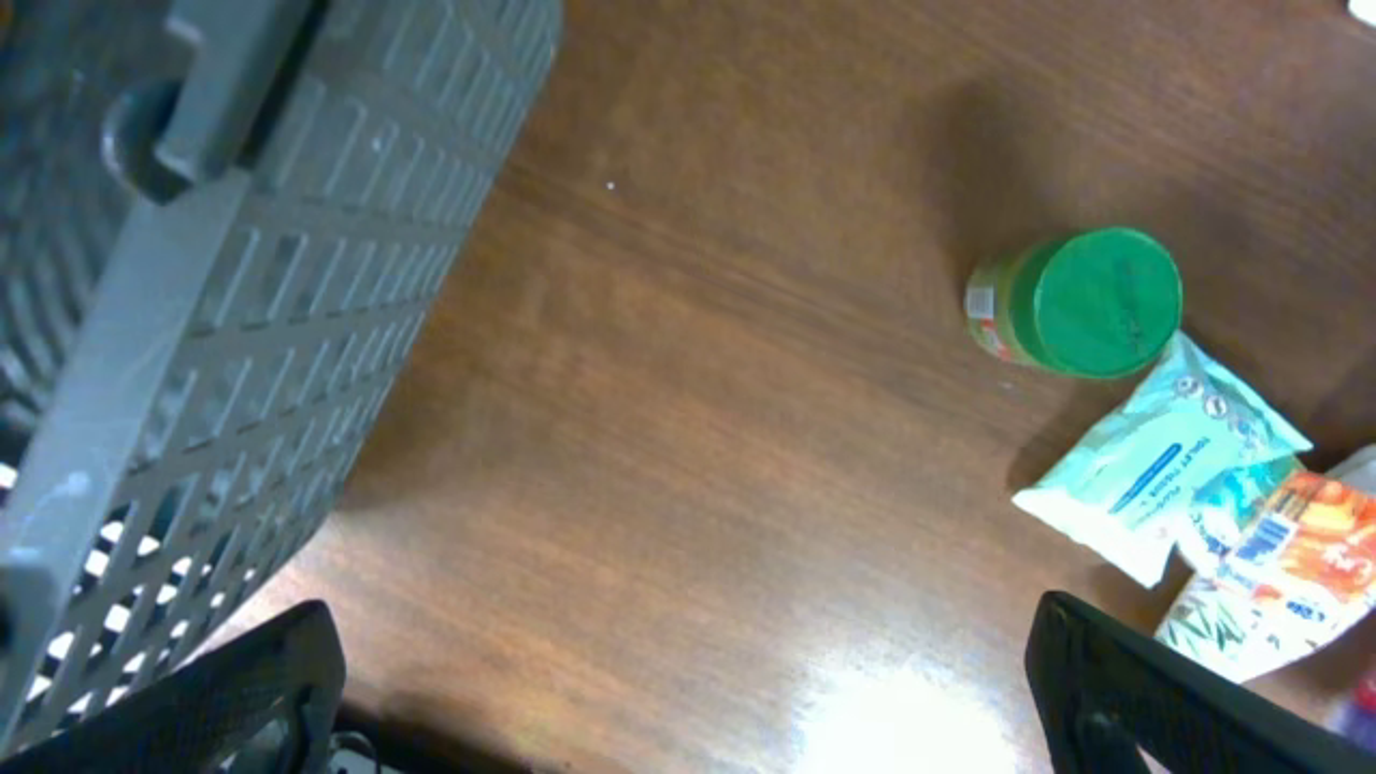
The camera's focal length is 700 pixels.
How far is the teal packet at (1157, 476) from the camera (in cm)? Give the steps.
Real span ≈ 11.3 cm
Edge pixels: (1090, 544), (1248, 386)
Apparent span = √((1248 - 1090)² + (544 - 386)²) = 223 px
Depth = focal length × real span / apparent span = 700 × 11.3 / 223 = 35.5 cm
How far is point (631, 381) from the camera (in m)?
0.392
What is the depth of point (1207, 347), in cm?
38.8
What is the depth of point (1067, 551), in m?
0.405
